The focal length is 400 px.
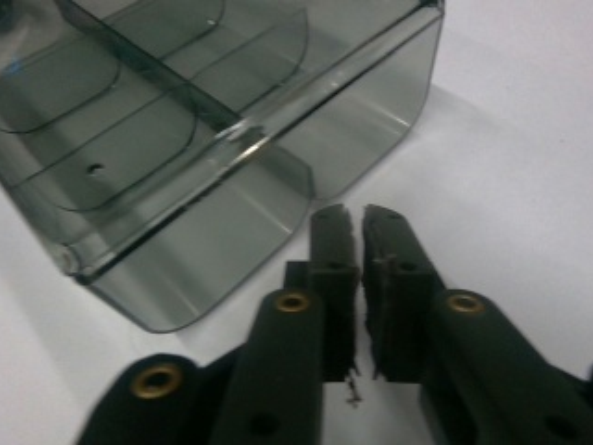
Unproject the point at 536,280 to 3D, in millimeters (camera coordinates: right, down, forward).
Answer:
(72, 18, 117)

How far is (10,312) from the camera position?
0.13 meters

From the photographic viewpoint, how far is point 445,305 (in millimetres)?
69

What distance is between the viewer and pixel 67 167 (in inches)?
6.38

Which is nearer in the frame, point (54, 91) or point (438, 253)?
point (438, 253)

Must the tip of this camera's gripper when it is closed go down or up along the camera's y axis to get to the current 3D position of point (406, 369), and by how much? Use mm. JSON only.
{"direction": "down", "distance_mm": 22}

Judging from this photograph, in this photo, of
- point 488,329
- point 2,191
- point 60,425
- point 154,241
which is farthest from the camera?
point 2,191

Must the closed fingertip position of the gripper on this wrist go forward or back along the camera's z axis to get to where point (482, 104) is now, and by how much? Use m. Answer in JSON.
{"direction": "forward", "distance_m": 0.049}

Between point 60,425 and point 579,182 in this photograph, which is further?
point 579,182

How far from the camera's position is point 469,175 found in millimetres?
142

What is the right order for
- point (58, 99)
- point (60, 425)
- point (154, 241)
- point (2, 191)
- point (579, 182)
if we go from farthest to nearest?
1. point (58, 99)
2. point (2, 191)
3. point (579, 182)
4. point (60, 425)
5. point (154, 241)

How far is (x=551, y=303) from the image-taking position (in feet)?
0.37

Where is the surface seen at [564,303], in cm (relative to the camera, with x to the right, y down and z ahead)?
(7.8, 2.3, 11.3)

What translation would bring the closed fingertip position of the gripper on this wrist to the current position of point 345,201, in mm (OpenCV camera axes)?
(3, -14, 29)

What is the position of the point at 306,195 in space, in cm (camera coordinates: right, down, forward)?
(0.3, -0.9, 12.9)

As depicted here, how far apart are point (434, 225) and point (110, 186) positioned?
119 millimetres

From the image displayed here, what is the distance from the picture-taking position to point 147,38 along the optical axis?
210mm

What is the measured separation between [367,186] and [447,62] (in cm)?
8.1

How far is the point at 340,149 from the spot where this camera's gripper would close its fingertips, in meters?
0.03

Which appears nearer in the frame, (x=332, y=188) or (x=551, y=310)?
(x=551, y=310)

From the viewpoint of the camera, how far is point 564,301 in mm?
113

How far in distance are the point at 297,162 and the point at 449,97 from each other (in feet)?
0.29

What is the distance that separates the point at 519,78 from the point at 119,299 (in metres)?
0.17

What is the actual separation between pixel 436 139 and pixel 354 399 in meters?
0.10

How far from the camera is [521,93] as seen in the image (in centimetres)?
16.2

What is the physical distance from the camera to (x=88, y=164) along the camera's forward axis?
0.532 feet

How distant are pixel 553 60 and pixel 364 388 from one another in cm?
16.4
